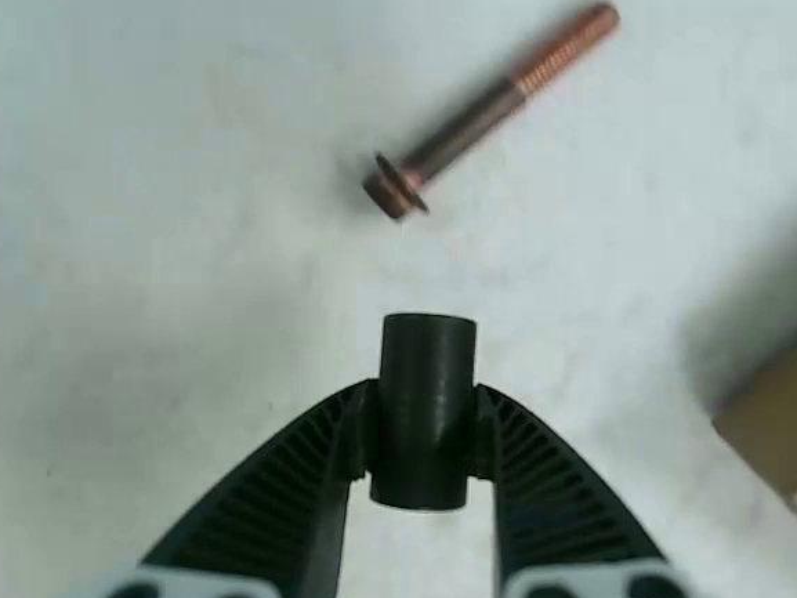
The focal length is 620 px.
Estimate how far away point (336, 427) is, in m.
0.112
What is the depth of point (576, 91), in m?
0.167
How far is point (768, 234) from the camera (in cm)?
17.6
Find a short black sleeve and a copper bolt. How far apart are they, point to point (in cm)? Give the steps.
Short black sleeve: pixel (428, 390), depth ≈ 12.1 cm
Copper bolt: pixel (491, 111), depth ≈ 16.0 cm
Offset across the image ≈ 6.8 cm
Depth offset = 16.0 - 12.1 = 3.9 cm
Total distance = sqrt(offset across the image^2 + depth offset^2) = sqrt(6.8^2 + 3.9^2) = 7.8 cm
